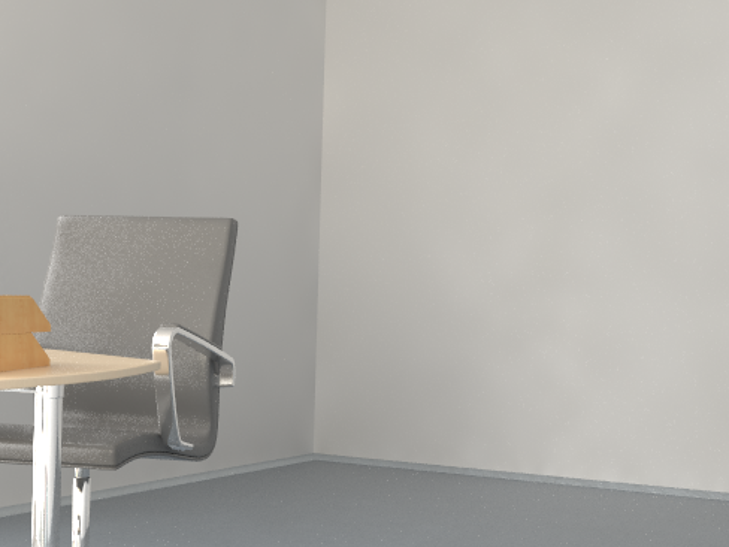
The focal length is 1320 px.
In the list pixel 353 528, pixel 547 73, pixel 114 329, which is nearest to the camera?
pixel 114 329

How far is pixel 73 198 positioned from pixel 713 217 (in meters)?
2.75

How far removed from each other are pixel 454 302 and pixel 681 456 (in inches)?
52.7

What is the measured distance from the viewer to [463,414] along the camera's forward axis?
6.42m

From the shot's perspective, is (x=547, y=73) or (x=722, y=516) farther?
(x=547, y=73)

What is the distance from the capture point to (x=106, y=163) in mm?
5450

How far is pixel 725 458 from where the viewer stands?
5.78 metres

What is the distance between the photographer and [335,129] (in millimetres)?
6834

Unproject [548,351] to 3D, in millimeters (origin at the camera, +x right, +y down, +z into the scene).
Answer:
(872, 371, 6213)

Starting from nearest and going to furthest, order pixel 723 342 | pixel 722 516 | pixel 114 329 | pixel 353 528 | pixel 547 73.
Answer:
pixel 114 329
pixel 353 528
pixel 722 516
pixel 723 342
pixel 547 73

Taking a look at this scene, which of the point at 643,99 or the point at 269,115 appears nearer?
the point at 643,99

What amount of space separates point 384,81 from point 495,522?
2562 millimetres

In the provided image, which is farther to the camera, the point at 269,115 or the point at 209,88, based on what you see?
the point at 269,115

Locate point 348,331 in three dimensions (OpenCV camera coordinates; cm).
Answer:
(-8, 29, 676)

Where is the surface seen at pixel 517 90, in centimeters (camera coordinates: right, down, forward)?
(73, -87, 633)

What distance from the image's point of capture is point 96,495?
538 cm

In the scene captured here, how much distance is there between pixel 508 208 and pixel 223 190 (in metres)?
1.35

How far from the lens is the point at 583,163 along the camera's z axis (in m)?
6.15

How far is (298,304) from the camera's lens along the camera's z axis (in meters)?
6.70

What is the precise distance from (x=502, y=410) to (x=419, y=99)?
159cm

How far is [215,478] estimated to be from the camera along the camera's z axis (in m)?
6.04

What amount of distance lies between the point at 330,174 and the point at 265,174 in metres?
0.51

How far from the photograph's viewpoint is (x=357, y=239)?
266 inches
